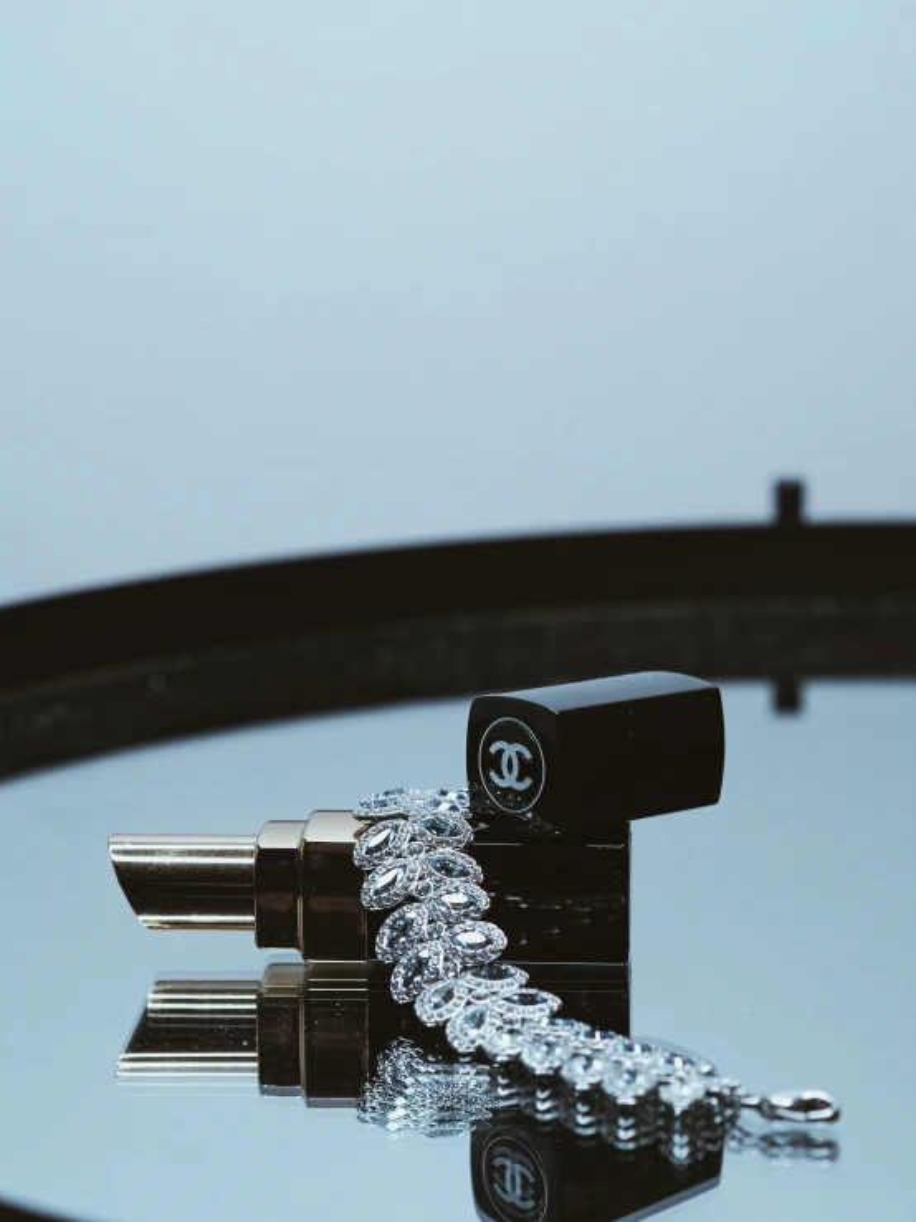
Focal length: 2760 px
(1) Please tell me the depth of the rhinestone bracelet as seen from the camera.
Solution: The camera is 40.5 cm from the rhinestone bracelet.
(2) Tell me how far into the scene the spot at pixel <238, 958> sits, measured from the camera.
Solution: The depth is 43.3 cm.
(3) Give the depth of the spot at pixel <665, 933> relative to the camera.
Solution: The camera is 44.5 cm from the spot at pixel <665, 933>.
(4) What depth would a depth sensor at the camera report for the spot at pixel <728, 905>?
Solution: The camera is 46.1 cm from the spot at pixel <728, 905>.
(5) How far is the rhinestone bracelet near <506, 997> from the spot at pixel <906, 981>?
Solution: approx 6.6 cm
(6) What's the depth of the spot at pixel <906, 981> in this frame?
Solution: About 42.6 cm.
